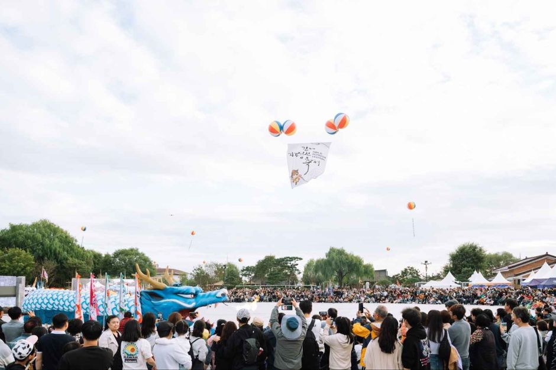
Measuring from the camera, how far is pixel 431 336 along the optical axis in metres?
5.11

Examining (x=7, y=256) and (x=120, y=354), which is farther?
(x=7, y=256)

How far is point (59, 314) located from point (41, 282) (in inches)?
1549

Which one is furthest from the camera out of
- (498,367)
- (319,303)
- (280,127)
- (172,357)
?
(319,303)

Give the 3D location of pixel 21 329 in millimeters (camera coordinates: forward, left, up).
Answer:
(6320, 3517, -1984)

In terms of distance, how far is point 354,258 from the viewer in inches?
2653

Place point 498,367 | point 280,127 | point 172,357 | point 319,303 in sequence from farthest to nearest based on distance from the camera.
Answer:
point 319,303 > point 280,127 > point 498,367 > point 172,357

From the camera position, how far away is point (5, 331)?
20.5 feet

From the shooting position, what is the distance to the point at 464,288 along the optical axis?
124 feet

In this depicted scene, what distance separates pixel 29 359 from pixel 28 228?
5384cm

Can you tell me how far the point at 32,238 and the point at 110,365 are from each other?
53.2 meters

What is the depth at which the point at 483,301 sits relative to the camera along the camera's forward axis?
32.2m

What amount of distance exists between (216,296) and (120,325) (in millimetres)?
7910

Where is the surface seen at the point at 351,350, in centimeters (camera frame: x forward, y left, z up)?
(559, -89, -200)

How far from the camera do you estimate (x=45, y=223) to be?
5378 centimetres

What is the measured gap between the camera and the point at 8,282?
1648 cm

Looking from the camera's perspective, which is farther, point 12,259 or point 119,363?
point 12,259

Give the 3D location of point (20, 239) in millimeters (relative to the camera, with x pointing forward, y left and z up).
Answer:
(50188, 28059, -5895)

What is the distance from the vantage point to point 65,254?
171 feet

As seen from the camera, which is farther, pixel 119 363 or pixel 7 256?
pixel 7 256

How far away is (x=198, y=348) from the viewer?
5.66 metres

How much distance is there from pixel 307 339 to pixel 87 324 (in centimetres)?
258

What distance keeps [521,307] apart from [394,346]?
212 centimetres
